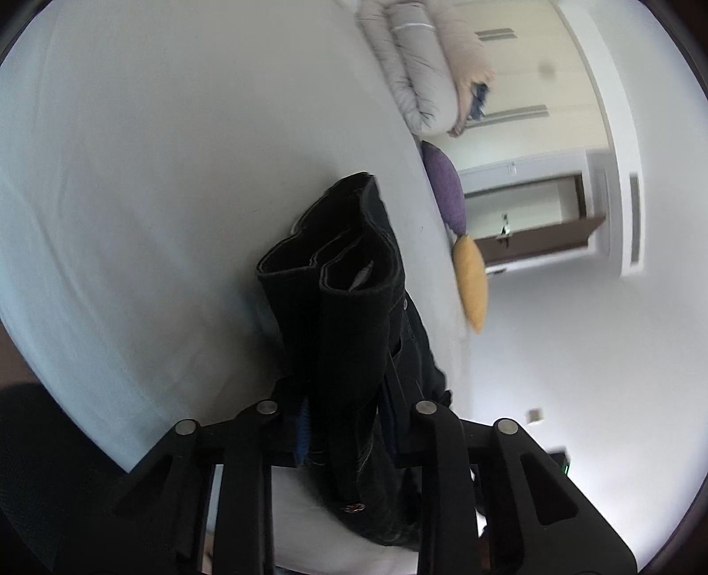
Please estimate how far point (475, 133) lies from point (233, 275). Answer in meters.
2.806

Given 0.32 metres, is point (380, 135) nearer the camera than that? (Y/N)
N

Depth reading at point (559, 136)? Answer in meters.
1.778

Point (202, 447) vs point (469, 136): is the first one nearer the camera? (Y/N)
Y

